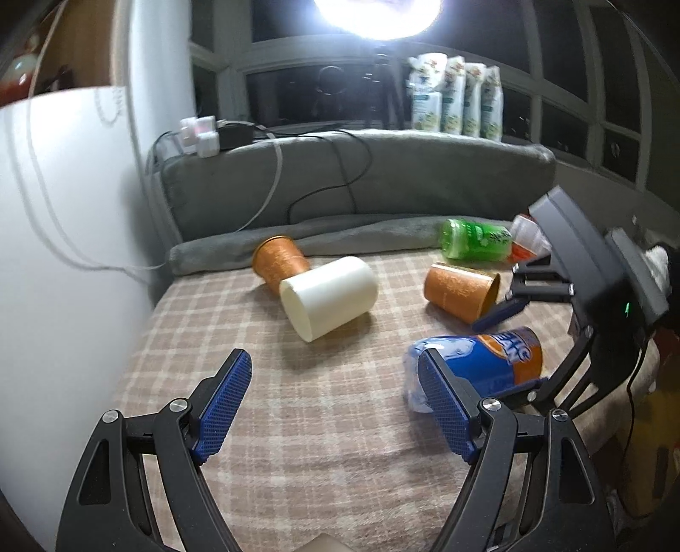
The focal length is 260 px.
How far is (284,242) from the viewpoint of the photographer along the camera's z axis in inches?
13.94

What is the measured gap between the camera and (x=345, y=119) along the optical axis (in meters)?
1.04

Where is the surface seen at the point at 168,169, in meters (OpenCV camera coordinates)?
(-0.302, -0.206, 0.370)

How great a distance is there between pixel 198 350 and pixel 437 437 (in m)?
0.28

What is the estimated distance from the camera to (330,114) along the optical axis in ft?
3.35

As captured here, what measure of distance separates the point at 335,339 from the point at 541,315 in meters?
0.29

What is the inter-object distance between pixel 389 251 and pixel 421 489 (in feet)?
1.20

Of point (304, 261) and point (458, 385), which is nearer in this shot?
point (458, 385)

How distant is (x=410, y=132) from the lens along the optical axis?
395mm

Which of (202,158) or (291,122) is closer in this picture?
(202,158)

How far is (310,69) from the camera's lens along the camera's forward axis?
86.9 cm

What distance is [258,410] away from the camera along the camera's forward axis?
220 millimetres

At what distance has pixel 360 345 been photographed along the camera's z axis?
0.939ft

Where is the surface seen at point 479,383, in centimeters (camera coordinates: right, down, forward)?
(10.9, 7.6, 16.7)

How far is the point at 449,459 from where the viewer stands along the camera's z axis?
16.7 centimetres

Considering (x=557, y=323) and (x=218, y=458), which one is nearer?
(x=218, y=458)

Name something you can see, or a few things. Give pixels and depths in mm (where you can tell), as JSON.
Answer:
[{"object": "grey cushion roll", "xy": [340, 238], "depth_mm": 430}, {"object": "grey backrest", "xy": [365, 181], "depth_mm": 422}, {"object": "white wall", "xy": [64, 255]}, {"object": "green bottle", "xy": [474, 240], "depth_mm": 375}, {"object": "cream cup", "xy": [330, 297], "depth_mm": 267}]

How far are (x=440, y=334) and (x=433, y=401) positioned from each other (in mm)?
211
